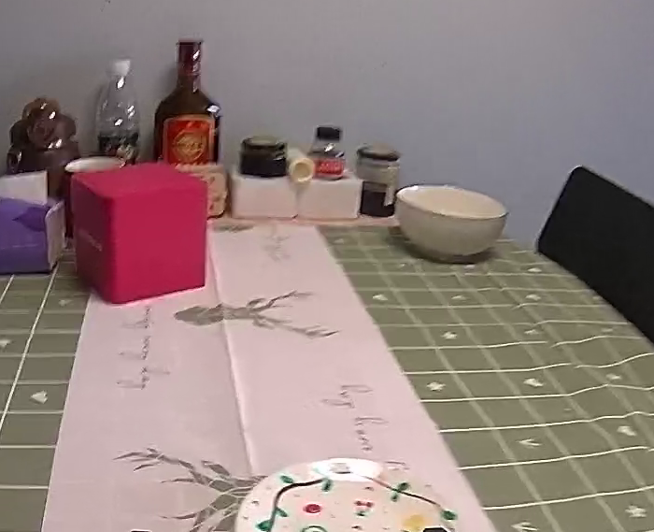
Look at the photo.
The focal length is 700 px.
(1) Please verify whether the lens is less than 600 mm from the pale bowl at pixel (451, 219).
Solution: No
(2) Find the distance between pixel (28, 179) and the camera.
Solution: 784 mm
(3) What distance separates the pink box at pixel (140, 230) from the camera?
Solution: 703 mm
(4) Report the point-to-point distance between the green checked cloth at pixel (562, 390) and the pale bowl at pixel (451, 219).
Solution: 307 mm
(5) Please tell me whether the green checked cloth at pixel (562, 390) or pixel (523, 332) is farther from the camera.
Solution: Pixel (523, 332)
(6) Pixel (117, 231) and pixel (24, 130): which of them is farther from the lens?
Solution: Pixel (24, 130)
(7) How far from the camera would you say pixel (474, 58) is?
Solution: 1106 mm
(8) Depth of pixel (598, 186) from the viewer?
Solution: 973 mm
